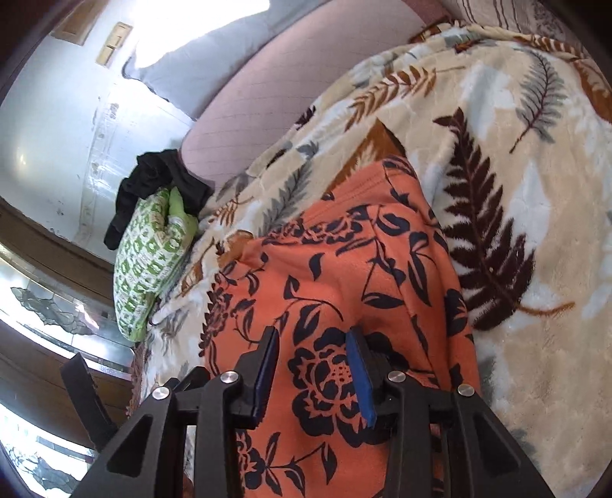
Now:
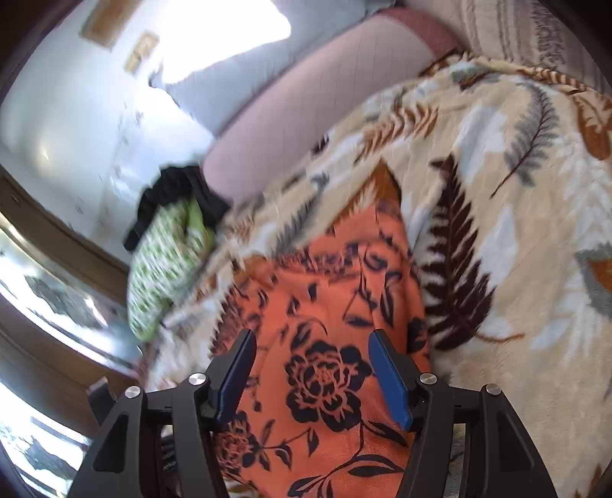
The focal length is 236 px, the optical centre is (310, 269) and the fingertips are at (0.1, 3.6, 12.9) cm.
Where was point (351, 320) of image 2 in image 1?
[373, 298]
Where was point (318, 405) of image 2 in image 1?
[334, 411]
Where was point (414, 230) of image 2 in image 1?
[430, 188]
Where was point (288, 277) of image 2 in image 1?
[281, 253]
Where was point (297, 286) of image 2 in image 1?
[295, 263]
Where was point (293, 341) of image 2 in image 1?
[296, 330]
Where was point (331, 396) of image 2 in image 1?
[351, 399]
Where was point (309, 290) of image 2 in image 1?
[310, 266]
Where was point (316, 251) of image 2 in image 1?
[313, 220]
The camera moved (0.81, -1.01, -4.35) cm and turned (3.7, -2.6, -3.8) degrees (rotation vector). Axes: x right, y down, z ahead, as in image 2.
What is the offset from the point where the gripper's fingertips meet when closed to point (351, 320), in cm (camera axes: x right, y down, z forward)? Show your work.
In image 1: (373, 298)
Lens distortion: small
With the camera's turn undone = (373, 298) rotated by (-3.7, 2.6, 3.8) degrees = (383, 319)
Disparity in x = 383 - 351 = 32 px
Pixels from centre = 383 - 310 = 73 px
Depth = (focal length * move right - pixels from centre * move ahead) / disparity = (236 * 0.81 - 73 * (-4.35)) / 32 = (191.16 - (-317.55)) / 32 = 508.71 / 32 = 15.9 cm
Right of the camera ~ 2.9 cm
Down from the camera ~ 3.5 cm
Offset = (right, down, depth) - fingertips = (2.9, 3.5, 15.9) - (0.1, 3.6, 12.9) = (2.8, -0.1, 3.0) cm
Between the fingers? no
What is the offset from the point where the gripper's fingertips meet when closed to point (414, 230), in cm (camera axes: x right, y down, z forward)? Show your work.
In image 1: (430, 188)
Lens distortion: too large to triangulate
Depth ~ 21.1 cm
Right of the camera ~ 10.1 cm
Down from the camera ~ -3.9 cm
Offset = (right, down, depth) - fingertips = (10.1, -3.9, 21.1) - (0.1, 3.6, 12.9) = (10.0, -7.5, 8.2) cm
Between the fingers? no
